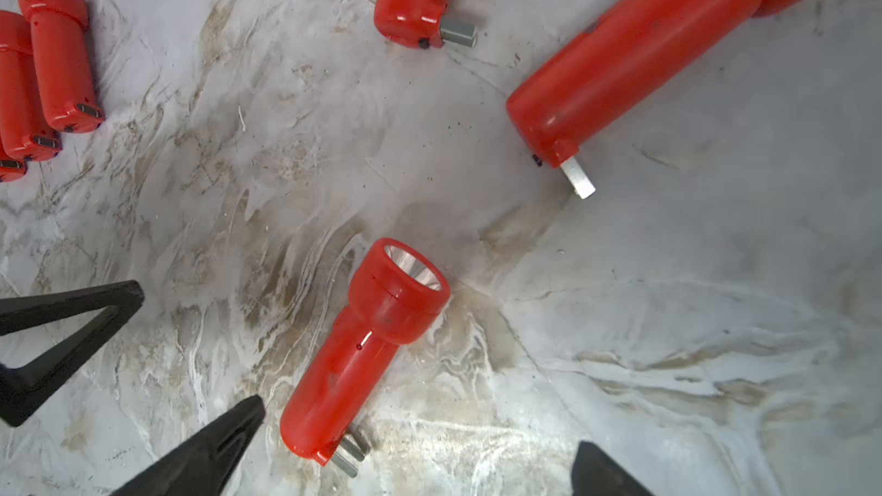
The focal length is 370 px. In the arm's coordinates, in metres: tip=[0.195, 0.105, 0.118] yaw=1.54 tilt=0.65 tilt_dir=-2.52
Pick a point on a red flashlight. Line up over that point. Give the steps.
Red flashlight: pixel (52, 3)
Spot straight below the gripper: (481, 366)
Gap right in the picture ≈ -0.343 m
Gap up in the picture ≈ 0.253 m
Picture right, in the arm's axes = (cos(yaw), sin(yaw)) = (cos(1.54), sin(1.54)) = (0.031, 1.000)
Picture up, in the arm's axes = (-sin(yaw), cos(yaw)) = (-1.000, 0.031)
Move = gap right × picture right + gap up × picture up = -0.343 × (0.031, 1.000) + 0.253 × (-1.000, 0.031) = (-0.264, -0.335) m
New position = tip + move = (0.195, 0.105) + (-0.264, -0.335) = (-0.069, -0.230) m
Distance to move = √((-0.264)² + (-0.335)²) = 0.427 m
Lined up already (within 0.02 m)? 0.427 ≥ 0.02, so no
